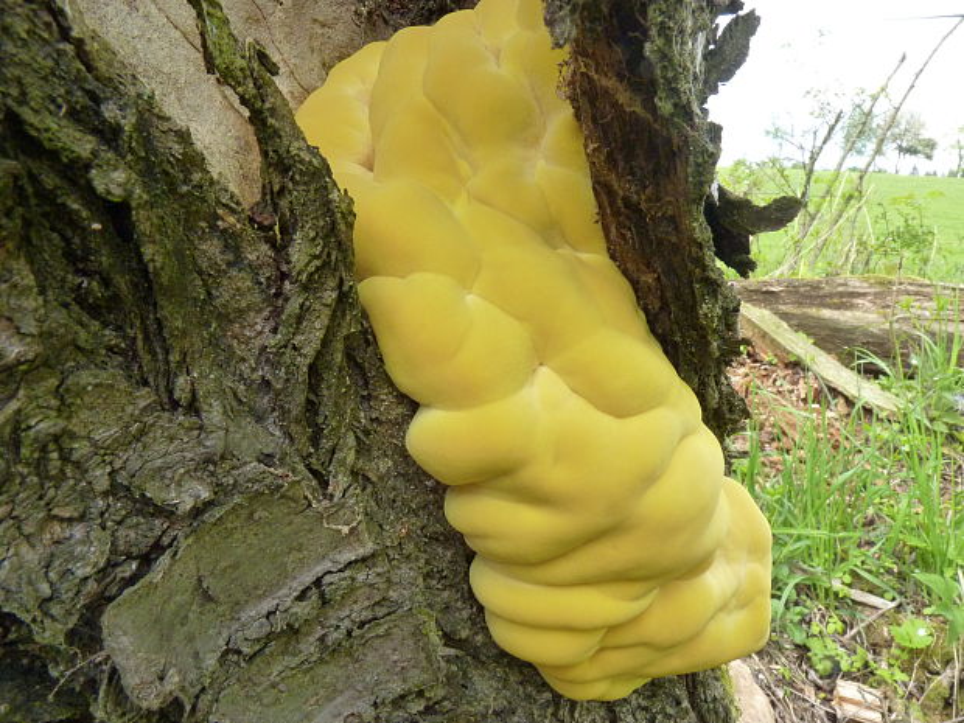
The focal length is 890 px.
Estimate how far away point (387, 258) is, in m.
1.169
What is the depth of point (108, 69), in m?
1.064
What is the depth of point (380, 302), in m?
1.170
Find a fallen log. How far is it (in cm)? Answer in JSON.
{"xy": [862, 313], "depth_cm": 295.0}
